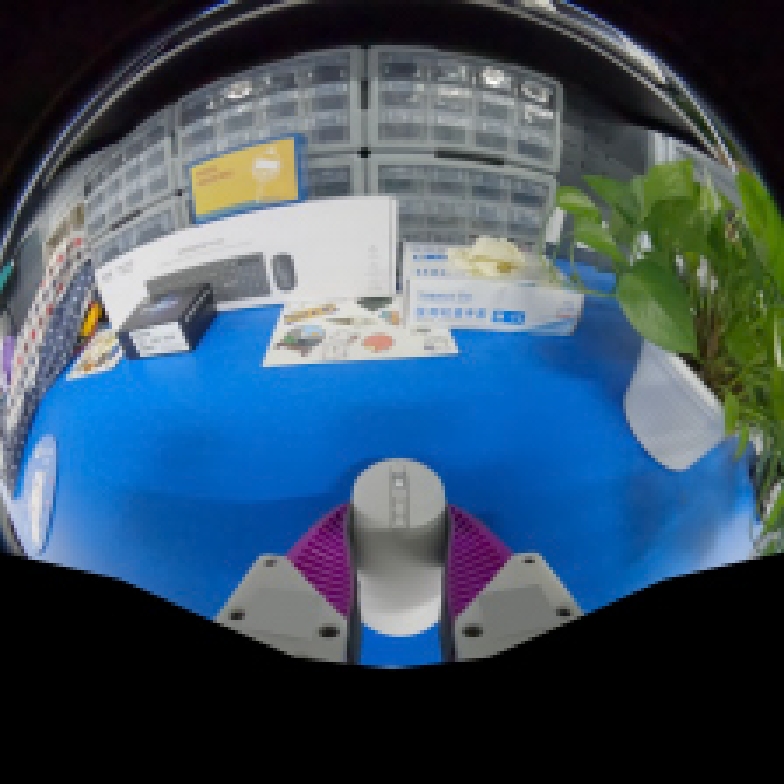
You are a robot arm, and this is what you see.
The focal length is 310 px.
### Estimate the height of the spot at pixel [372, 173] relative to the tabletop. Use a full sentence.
Measured up from the tabletop, the spot at pixel [372, 173] is at 0.165 metres.

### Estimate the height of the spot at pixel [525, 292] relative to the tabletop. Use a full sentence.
Measured up from the tabletop, the spot at pixel [525, 292] is at 0.056 metres.

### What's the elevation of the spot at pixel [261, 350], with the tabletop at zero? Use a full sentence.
The spot at pixel [261, 350] is 0.000 metres above the tabletop.

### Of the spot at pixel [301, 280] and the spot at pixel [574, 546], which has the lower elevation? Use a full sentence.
Of the spot at pixel [301, 280] and the spot at pixel [574, 546], the spot at pixel [574, 546] is lower.

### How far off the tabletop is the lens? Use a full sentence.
The lens's height over the tabletop is 0.201 metres.

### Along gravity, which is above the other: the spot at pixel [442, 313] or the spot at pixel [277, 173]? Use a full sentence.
Of the spot at pixel [442, 313] and the spot at pixel [277, 173], the spot at pixel [277, 173] is higher.

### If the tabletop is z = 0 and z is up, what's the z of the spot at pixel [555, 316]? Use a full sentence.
Measured up from the tabletop, the spot at pixel [555, 316] is at 0.027 metres.

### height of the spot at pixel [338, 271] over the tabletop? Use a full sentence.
Relative to the tabletop, the height of the spot at pixel [338, 271] is 0.045 metres.

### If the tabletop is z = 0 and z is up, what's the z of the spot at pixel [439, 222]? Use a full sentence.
The spot at pixel [439, 222] is 0.090 metres above the tabletop.

